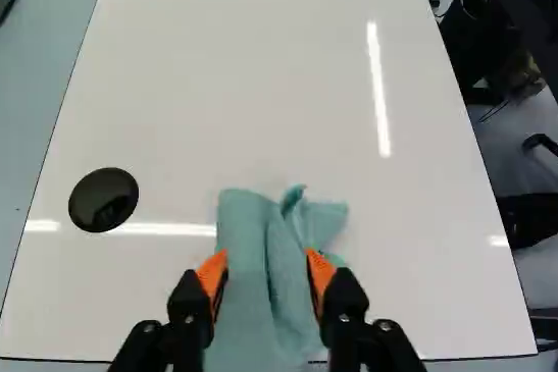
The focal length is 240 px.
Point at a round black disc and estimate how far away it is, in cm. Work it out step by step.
Location: (104, 201)
Edge pixels: (68, 200), (138, 200)
Apparent size = 138 − 68 = 70 px
Physical size ≈ 9.0 cm
Depth = focal length × physical size ÷ apparent size = 240 × 9.0 ÷ 70 = 30.9 cm
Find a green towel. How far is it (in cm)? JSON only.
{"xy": [259, 278], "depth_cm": 23.5}
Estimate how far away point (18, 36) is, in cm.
150.1
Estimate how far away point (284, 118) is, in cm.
34.6
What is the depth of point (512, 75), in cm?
120.1
